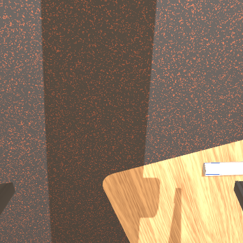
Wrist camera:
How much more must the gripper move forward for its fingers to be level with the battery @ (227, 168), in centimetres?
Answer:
12.8 cm
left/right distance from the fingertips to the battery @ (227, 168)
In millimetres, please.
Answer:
95 mm to the right
